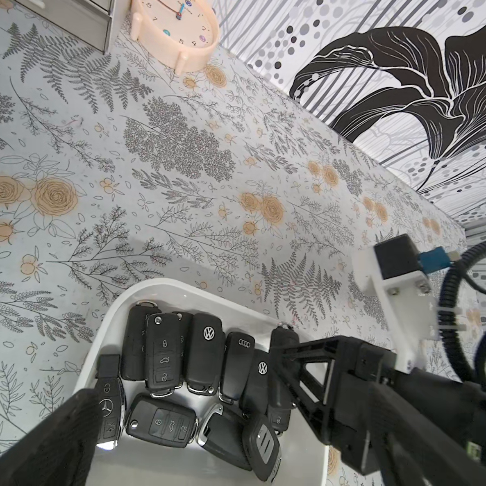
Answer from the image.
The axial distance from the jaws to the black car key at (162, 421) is 97 millimetres.
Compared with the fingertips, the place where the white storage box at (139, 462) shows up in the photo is lower.
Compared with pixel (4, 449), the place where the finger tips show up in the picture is higher.
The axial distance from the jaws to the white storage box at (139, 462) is 80 millimetres.
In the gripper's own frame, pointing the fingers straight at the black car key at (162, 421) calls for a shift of 61 millimetres left and 168 millimetres down.
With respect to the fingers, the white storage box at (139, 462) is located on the left.
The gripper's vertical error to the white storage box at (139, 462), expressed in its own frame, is 199 millimetres down.
